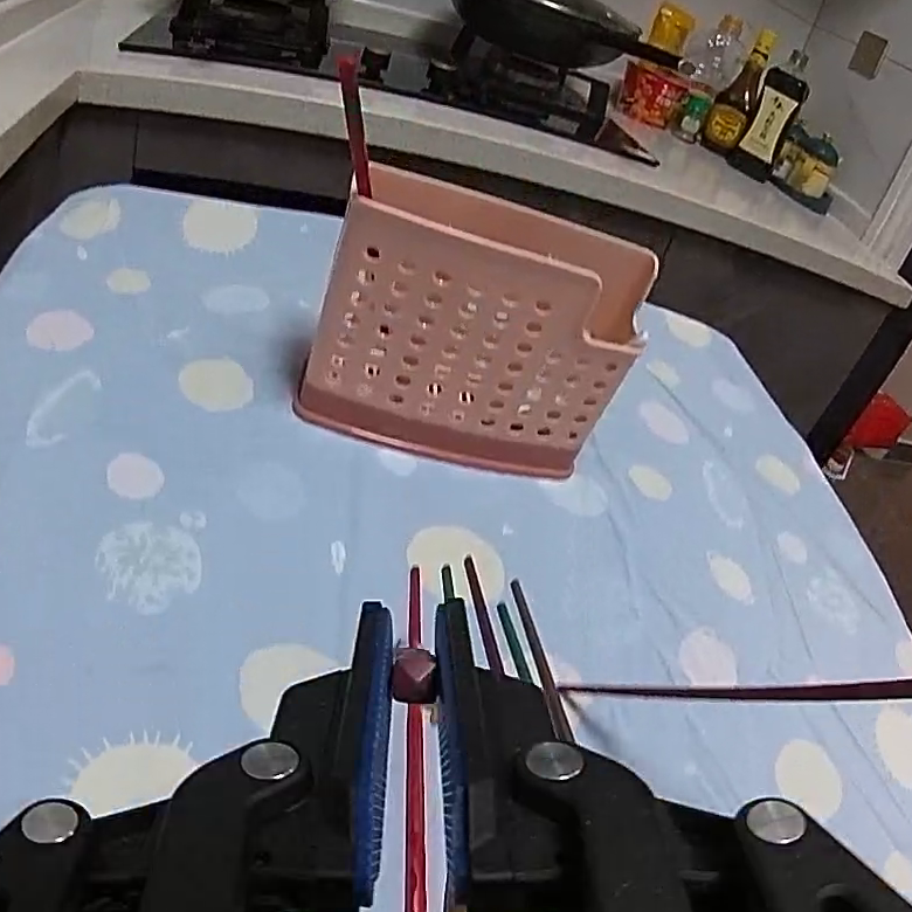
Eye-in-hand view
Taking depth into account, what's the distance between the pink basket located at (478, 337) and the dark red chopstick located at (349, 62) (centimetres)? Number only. 16.3
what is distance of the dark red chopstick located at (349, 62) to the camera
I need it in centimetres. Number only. 28.6
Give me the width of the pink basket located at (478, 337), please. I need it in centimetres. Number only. 17.9
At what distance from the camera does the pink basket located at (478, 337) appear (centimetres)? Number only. 38.8
